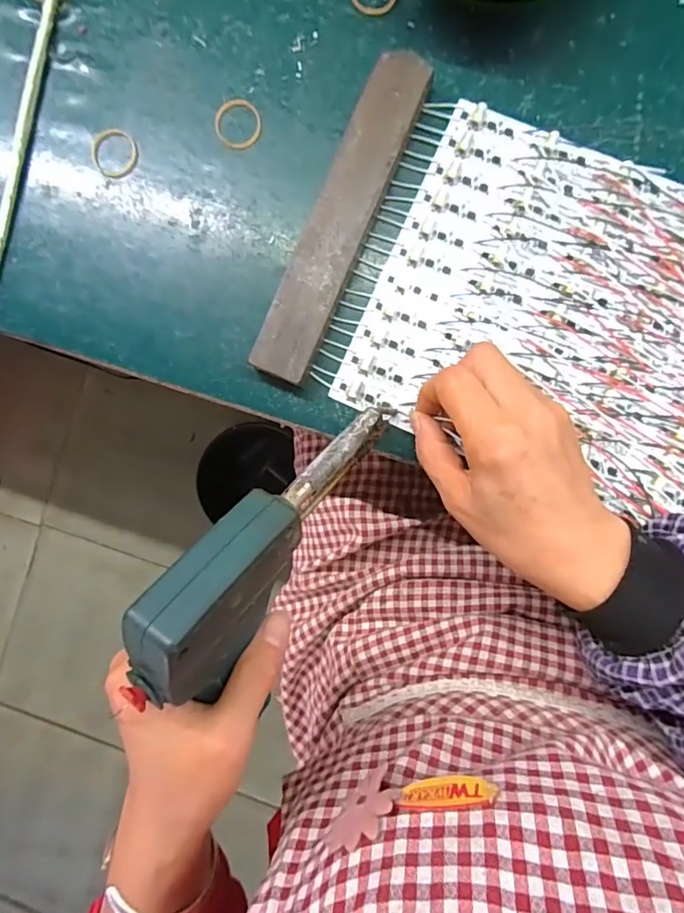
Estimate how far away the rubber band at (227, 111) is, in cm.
31.1
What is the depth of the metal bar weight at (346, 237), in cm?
30.1
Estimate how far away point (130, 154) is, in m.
0.317
